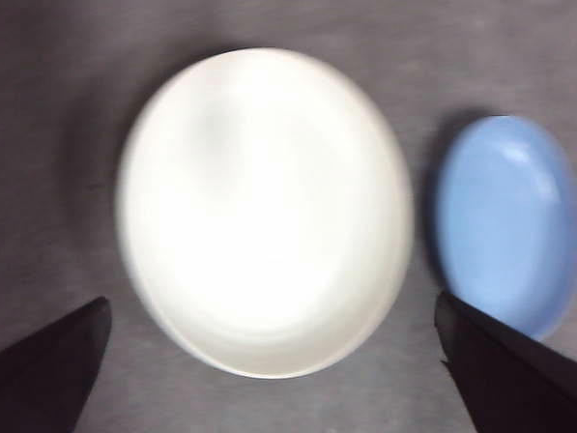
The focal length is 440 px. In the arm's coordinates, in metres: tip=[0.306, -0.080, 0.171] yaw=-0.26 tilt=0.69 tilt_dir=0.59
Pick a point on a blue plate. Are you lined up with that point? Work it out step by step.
Blue plate: at (504, 215)
Where the gripper would land if it went straight down: (161, 287)
Error right in the picture ≈ 0.318 m
Error up in the picture ≈ 0.056 m
Picture right, in the arm's axes = (cos(yaw), sin(yaw)) = (cos(-0.26), sin(-0.26)) = (0.966, -0.257)
Picture up, in the arm's axes = (-sin(yaw), cos(yaw)) = (0.257, 0.966)
Move = error right × picture right + error up × picture up = 0.318 × (0.966, -0.257) + 0.056 × (0.257, 0.966) = (0.322, -0.028) m
Goal = tip + move = (0.306, -0.080) + (0.322, -0.028) = (0.628, -0.108) m
Length of the move = √(0.322² + (-0.028)²) = 0.323 m
Lined up (within 0.02 m)? 0.323 ≥ 0.02, so no
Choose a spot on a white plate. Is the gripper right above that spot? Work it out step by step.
White plate: at (264, 196)
Where the gripper would land if it went straight down: (161, 287)
Error right in the picture ≈ 0.071 m
Error up in the picture ≈ 0.057 m
Picture right, in the arm's axes = (cos(yaw), sin(yaw)) = (cos(-0.26), sin(-0.26)) = (0.966, -0.257)
Picture up, in the arm's axes = (-sin(yaw), cos(yaw)) = (0.257, 0.966)
Move = error right × picture right + error up × picture up = 0.071 × (0.966, -0.257) + 0.057 × (0.257, 0.966) = (0.083, 0.037) m
Goal = tip + move = (0.306, -0.080) + (0.083, 0.037) = (0.389, -0.043) m
Length of the move = √(0.083² + 0.037²) = 0.091 m
Lined up (within 0.02 m)? 0.091 ≥ 0.02, so no
